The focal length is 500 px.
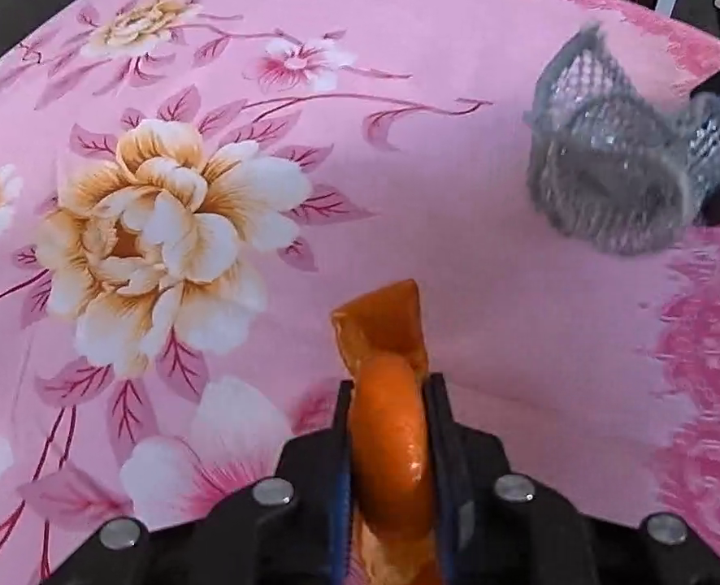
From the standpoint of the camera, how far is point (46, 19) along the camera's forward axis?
78.3cm

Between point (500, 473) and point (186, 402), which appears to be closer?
point (500, 473)

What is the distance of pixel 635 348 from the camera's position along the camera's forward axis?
168 millimetres

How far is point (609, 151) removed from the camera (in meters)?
0.107

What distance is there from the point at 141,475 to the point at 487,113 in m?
0.229

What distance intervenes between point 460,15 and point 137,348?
28.2 centimetres

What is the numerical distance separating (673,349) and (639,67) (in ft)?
0.654

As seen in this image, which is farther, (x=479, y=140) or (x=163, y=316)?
(x=479, y=140)

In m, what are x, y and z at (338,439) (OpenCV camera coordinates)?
(-0.004, 0.029, 0.097)

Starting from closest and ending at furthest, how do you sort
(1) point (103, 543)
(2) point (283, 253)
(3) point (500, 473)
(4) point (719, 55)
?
(1) point (103, 543)
(3) point (500, 473)
(2) point (283, 253)
(4) point (719, 55)

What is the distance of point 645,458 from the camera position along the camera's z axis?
0.477 ft

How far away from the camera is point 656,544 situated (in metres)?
0.062

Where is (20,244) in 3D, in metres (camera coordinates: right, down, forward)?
(-0.174, -0.023, 0.212)

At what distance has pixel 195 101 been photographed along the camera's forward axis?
262mm

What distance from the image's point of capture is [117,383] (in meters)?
0.176

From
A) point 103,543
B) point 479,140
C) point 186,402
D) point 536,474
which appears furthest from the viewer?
point 479,140

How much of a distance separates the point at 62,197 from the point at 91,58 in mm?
147

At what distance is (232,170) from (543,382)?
16.8 cm

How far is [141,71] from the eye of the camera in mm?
284

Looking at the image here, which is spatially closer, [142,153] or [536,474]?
[536,474]

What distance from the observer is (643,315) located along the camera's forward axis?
176 millimetres

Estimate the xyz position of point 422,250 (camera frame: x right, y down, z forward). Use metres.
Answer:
(0.025, -0.017, 0.200)

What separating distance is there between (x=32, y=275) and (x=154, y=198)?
0.238 ft
